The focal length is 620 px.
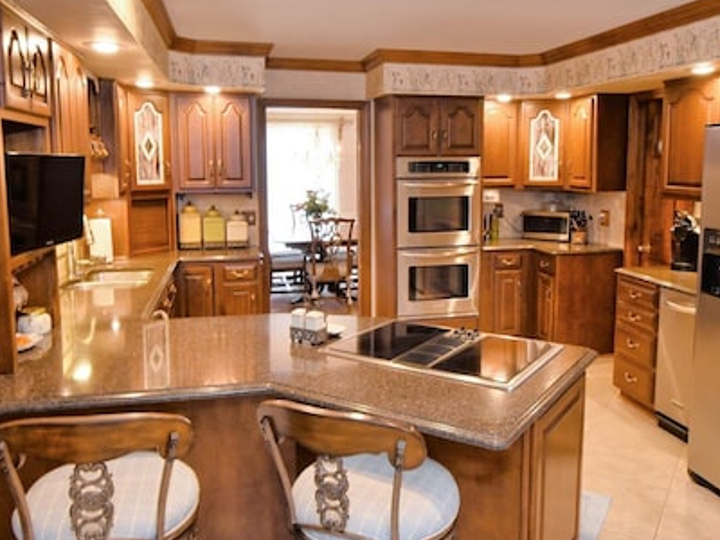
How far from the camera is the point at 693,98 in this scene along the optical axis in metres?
3.64

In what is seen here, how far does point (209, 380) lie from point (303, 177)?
268 inches

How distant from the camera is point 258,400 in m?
2.29

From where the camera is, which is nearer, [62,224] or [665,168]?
[62,224]

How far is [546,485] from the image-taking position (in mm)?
2035

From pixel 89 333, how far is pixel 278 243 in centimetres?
513

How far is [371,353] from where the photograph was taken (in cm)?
233

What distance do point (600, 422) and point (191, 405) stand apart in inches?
108

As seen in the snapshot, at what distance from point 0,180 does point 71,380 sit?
70 centimetres

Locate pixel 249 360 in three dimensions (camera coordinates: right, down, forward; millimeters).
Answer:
(-401, 327, 2309)

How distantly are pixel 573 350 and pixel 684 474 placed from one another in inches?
60.3

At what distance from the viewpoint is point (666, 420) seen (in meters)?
3.75

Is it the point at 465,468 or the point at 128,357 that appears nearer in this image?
the point at 465,468

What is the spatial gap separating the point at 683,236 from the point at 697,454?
142cm

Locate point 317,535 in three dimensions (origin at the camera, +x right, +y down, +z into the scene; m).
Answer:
(-0.11, 0.73, 1.76)

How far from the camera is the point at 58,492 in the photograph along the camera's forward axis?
5.92 ft

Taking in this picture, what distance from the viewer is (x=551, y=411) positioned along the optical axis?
2034mm

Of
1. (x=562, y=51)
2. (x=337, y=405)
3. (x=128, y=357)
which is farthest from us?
(x=562, y=51)

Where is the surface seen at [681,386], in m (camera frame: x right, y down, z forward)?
(1.89, 0.68, 3.58)

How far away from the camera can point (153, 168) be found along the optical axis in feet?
15.5

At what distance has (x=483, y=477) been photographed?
1.99 m

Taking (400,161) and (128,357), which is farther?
(400,161)

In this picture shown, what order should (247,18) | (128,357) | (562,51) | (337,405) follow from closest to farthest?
1. (337,405)
2. (128,357)
3. (247,18)
4. (562,51)
